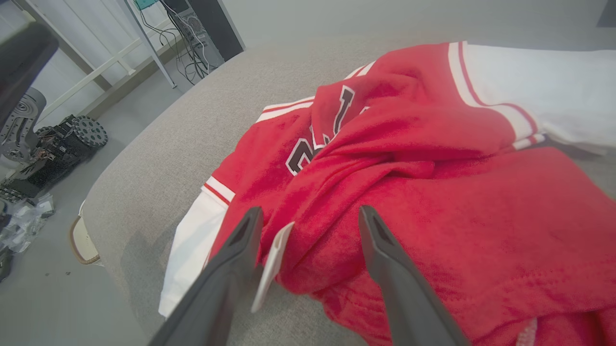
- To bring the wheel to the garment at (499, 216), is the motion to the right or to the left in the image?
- right
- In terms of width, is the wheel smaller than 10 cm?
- no
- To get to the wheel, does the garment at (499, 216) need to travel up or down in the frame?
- up
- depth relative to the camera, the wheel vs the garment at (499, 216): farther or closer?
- farther
